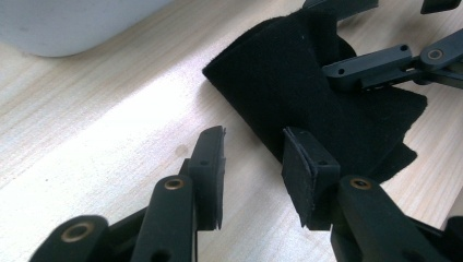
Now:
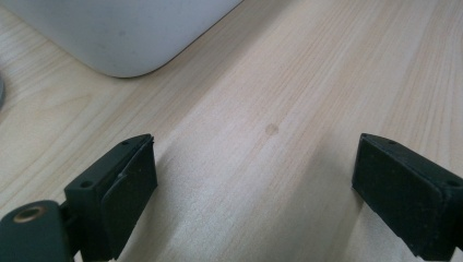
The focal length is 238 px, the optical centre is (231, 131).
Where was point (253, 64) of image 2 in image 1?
[187, 74]
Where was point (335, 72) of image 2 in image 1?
hidden
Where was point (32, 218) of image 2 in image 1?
on the gripper
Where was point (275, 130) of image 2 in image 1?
[185, 152]
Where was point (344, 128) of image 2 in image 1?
[246, 163]
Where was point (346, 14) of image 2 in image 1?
hidden
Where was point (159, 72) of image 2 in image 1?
[83, 56]
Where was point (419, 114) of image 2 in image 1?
hidden
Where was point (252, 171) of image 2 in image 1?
[151, 187]
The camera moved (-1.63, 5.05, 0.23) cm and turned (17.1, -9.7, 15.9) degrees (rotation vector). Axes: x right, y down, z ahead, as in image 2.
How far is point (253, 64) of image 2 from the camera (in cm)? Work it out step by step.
Match in image 1: (187, 74)
Lens distortion: small
With the camera's turn undone = (187, 74) rotated by (-17.1, 9.7, -15.9) degrees = (224, 154)
Parallax in y = 154 - 64 = 90 px
Pixels from centre = 154 - 131 = 23 px
Depth = (focal length * move down - pixels from centre * move ahead) / parallax = (238 * 5.05 - 23 * 0.23) / 90 = (1201.9 - 5.29) / 90 = 1196.61 / 90 = 13.3 cm
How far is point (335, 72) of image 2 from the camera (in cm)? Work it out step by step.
Match in image 1: hidden, so can't triangulate
Depth by eye: about 13.2 cm
